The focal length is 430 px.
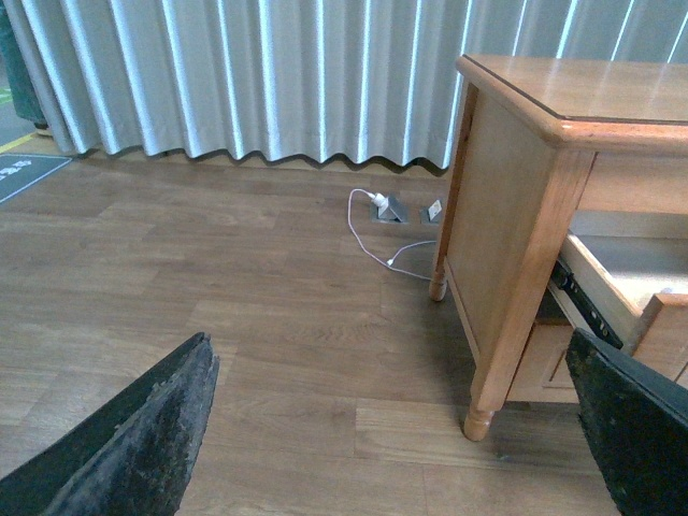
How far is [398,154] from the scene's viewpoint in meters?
1.648

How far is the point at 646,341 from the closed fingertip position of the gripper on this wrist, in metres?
0.333

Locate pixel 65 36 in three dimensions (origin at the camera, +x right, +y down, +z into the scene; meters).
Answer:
(-0.944, -0.773, 1.439)

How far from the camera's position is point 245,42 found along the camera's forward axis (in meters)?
1.425

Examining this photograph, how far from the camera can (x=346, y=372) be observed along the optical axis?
819 mm

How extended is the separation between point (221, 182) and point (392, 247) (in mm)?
736

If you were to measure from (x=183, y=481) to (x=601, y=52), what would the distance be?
1714 millimetres

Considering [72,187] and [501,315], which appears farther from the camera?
[72,187]

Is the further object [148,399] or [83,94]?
[83,94]

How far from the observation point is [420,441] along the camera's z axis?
693 mm

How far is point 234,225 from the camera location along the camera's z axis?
4.261 feet

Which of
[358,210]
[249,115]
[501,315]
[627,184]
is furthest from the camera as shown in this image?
[249,115]

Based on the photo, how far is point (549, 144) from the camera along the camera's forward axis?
399 millimetres

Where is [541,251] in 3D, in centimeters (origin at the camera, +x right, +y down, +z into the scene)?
(21.6, -1.4, 46.7)

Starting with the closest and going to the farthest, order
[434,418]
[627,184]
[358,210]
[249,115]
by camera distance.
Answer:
[627,184] < [434,418] < [358,210] < [249,115]

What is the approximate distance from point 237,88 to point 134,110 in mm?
393

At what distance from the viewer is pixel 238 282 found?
105.5 cm

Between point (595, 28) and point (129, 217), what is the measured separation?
158.2 centimetres

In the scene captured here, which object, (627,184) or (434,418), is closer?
(627,184)

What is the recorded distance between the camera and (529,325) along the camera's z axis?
0.527 m

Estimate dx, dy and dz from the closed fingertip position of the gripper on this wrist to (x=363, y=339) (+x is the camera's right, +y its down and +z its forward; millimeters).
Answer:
(32, 139, 796)

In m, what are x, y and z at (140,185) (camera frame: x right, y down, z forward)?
(-0.731, -0.282, 1.533)

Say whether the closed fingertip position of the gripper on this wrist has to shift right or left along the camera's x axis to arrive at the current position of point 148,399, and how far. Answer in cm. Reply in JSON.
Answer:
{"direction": "left", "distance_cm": 4.4}

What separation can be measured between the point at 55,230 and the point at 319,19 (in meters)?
1.031

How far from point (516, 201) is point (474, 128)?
0.828 feet

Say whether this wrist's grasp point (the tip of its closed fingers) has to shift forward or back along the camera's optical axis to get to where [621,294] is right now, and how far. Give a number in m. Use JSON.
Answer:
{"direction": "forward", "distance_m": 0.280}

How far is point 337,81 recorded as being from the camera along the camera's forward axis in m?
1.497
